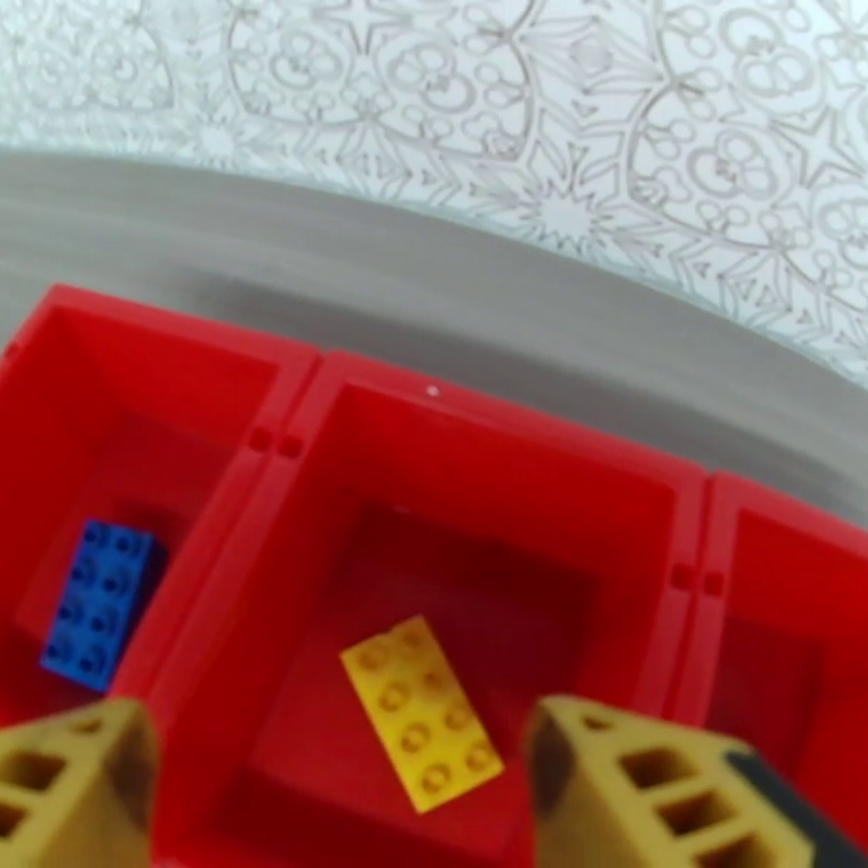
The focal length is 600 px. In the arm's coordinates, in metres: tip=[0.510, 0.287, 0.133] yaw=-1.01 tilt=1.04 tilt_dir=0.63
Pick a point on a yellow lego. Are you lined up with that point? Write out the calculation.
Yellow lego: at (430, 730)
Where the gripper would land if it went straight down: (394, 752)
Offset right in the picture: about 0.011 m
Offset up in the picture: about 0.007 m
Picture right, in the arm's axes = (cos(yaw), sin(yaw)) = (cos(-1.01), sin(-1.01)) = (0.532, -0.847)
Picture up, in the arm's axes = (-sin(yaw), cos(yaw)) = (0.847, 0.532)
Move = offset right * picture right + offset up * picture up = 0.011 * (0.532, -0.847) + 0.007 * (0.847, 0.532) = (0.012, -0.006) m
New position = tip + move = (0.510, 0.287) + (0.012, -0.006) = (0.522, 0.281) m
Length of the move = sqrt(0.012^2 + (-0.006)^2) = 0.013 m
Lined up (within 0.02 m)? 0.013 < 0.02, so yes
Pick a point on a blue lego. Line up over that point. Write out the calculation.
Blue lego: at (120, 561)
Where the gripper would land if it went straight down: (394, 752)
Offset right in the picture: about -0.102 m
Offset up in the picture: about 0.067 m
Picture right, in the arm's axes = (cos(yaw), sin(yaw)) = (cos(-1.01), sin(-1.01)) = (0.532, -0.847)
Picture up, in the arm's axes = (-sin(yaw), cos(yaw)) = (0.847, 0.532)
Move = offset right * picture right + offset up * picture up = -0.102 * (0.532, -0.847) + 0.067 * (0.847, 0.532) = (0.002, 0.122) m
New position = tip + move = (0.510, 0.287) + (0.002, 0.122) = (0.512, 0.409) m
Length of the move = sqrt(0.002^2 + 0.122^2) = 0.122 m
Lined up before moving (within 0.02 m)? 0.122 >= 0.02, so no
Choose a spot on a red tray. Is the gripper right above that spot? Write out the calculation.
Red tray: at (120, 411)
Where the gripper would land if it went straight down: (394, 752)
Offset right in the picture: about -0.122 m
Offset up in the picture: about 0.144 m
Picture right, in the arm's axes = (cos(yaw), sin(yaw)) = (cos(-1.01), sin(-1.01)) = (0.532, -0.847)
Picture up, in the arm's axes = (-sin(yaw), cos(yaw)) = (0.847, 0.532)
Move = offset right * picture right + offset up * picture up = -0.122 * (0.532, -0.847) + 0.144 * (0.847, 0.532) = (0.057, 0.180) m
New position = tip + move = (0.510, 0.287) + (0.057, 0.180) = (0.567, 0.467) m
Length of the move = sqrt(0.057^2 + 0.180^2) = 0.189 m
Lined up (within 0.02 m)? 0.189 >= 0.02, so no
